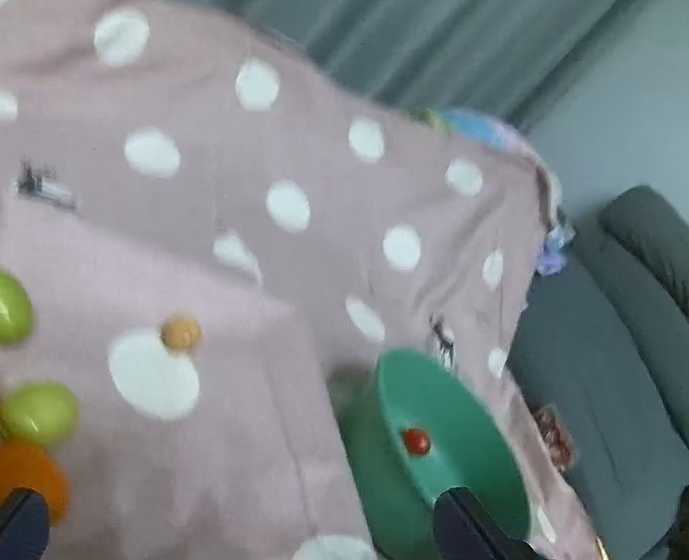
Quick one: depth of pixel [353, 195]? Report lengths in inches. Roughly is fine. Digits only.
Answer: 28
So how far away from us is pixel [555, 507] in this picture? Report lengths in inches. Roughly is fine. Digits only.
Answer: 27
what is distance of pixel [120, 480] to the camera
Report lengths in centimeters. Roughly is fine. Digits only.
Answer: 21
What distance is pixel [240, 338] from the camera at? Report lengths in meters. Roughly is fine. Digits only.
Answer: 0.36
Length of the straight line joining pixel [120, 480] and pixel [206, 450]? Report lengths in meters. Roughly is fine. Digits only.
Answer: 0.07
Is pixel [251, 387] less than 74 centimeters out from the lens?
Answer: yes
